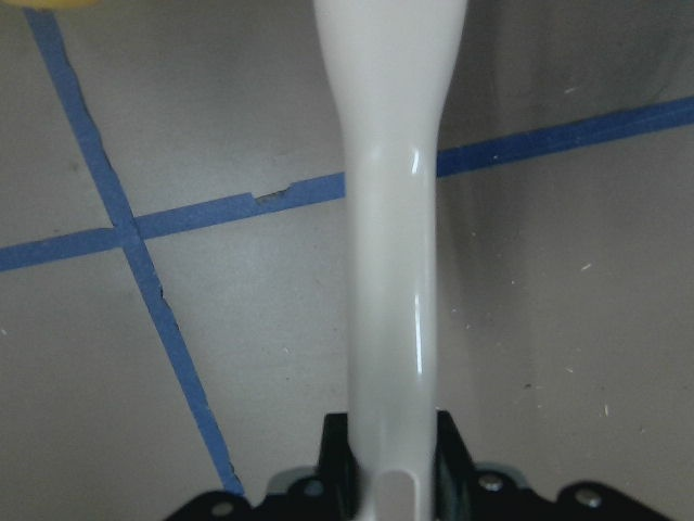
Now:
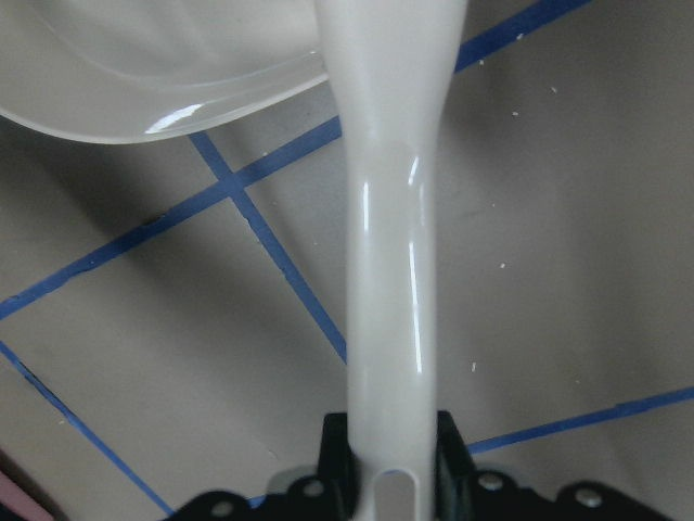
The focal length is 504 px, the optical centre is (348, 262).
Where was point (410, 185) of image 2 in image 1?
moved
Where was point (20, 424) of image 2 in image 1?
out of view
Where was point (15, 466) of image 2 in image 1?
out of view
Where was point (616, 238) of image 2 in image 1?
[92, 467]
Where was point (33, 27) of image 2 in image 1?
out of view
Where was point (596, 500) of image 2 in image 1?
on the gripper
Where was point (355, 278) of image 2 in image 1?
moved
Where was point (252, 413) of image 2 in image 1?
out of view
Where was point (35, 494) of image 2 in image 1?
out of view
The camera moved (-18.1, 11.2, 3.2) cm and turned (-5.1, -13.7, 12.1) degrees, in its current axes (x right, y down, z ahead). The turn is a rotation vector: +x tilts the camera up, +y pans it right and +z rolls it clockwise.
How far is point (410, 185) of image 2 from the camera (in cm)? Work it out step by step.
In image 1: it moved, so can't triangulate
Depth by eye ~ 11.9 cm
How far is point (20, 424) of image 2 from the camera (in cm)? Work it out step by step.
In image 1: out of view, so can't triangulate
Depth by eye ~ 41.7 cm
